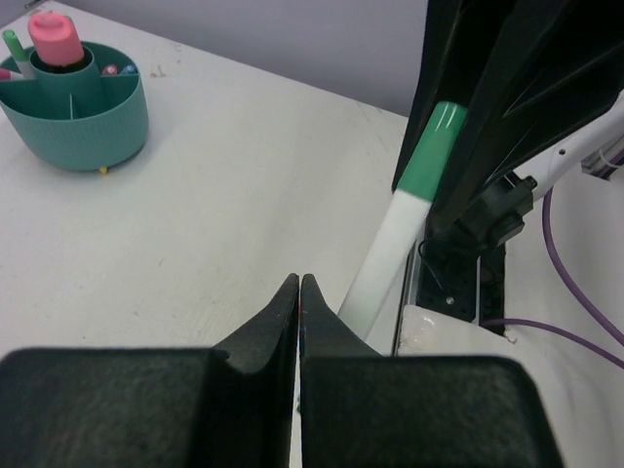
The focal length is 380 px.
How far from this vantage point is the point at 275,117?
590 millimetres

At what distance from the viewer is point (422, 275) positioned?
18.29 inches

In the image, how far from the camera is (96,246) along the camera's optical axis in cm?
42.1

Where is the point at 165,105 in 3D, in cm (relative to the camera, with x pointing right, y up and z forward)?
(-22.8, 19.6, 56.4)

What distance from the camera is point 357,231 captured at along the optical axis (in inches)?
19.45

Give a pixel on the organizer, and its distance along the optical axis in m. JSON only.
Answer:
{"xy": [84, 132], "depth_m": 0.407}

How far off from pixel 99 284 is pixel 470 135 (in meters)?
0.406

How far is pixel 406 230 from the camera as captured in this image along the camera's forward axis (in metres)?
0.124

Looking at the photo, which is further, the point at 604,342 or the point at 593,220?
the point at 593,220

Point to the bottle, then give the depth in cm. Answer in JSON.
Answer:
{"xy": [56, 39], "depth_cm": 37.6}

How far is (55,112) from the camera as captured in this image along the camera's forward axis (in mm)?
434

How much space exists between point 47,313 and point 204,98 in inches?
14.65

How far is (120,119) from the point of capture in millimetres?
427

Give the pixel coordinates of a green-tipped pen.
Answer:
(15, 45)

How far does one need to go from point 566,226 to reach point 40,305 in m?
0.676

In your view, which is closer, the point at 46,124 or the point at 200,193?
the point at 46,124

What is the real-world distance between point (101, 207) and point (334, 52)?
1.453 ft

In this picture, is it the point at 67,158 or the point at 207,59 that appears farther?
the point at 207,59

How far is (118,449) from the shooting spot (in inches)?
1.17

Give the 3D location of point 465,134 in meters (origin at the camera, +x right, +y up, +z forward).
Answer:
(0.043, 0.030, 0.111)
